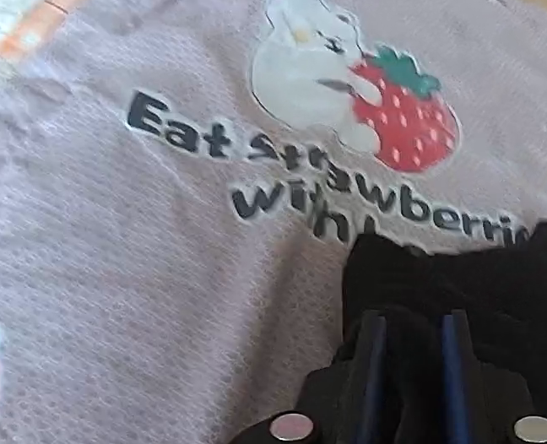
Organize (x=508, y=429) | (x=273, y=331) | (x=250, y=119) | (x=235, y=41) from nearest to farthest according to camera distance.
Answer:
(x=508, y=429) < (x=273, y=331) < (x=250, y=119) < (x=235, y=41)

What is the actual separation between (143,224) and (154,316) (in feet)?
0.131

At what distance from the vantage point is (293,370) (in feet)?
0.636

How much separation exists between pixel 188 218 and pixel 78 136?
6.4cm

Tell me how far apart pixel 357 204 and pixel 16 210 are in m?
0.159

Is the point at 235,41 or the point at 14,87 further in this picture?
the point at 235,41

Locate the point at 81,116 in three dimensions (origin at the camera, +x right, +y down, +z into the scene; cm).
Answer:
(-9.2, -4.7, 22.8)

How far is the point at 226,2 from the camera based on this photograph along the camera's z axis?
315mm

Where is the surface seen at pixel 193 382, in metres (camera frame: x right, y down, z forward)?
(-0.030, 0.056, 0.178)

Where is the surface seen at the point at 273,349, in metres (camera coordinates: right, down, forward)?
(-0.001, 0.048, 0.196)

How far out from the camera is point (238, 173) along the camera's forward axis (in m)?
0.240

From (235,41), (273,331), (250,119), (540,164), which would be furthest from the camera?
(540,164)

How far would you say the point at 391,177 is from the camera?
27.7 centimetres

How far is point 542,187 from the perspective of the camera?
319 mm

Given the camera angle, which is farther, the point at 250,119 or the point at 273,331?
the point at 250,119

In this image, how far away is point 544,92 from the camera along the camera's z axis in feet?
1.309

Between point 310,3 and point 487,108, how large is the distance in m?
0.152

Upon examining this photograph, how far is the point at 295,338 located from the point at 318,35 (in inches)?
8.45

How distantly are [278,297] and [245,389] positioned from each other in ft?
0.137

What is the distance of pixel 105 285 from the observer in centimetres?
19.1

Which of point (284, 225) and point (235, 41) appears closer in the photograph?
point (284, 225)

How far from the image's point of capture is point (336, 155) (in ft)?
0.874

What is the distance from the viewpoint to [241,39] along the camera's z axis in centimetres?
29.5
